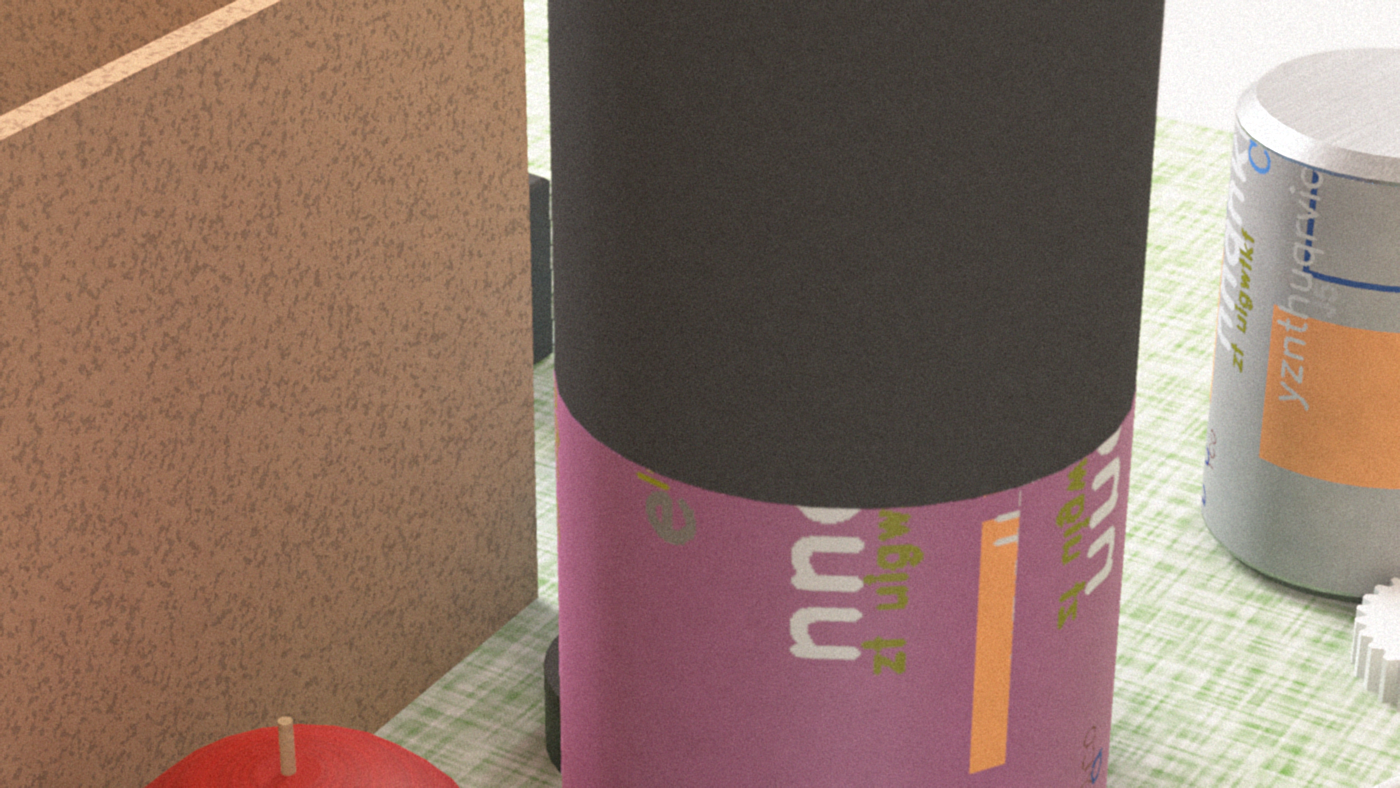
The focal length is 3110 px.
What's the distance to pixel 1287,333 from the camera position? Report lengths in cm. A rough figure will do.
69 cm
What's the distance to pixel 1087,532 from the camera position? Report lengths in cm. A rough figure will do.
45 cm
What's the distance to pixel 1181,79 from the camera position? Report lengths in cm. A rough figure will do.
273 cm
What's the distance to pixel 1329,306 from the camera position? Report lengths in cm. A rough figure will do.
68 cm
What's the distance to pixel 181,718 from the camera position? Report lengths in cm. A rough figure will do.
60 cm
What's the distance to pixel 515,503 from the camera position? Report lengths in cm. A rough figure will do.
69 cm
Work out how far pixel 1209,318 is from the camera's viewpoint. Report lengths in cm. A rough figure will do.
84 cm
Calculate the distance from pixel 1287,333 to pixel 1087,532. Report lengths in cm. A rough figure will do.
25 cm
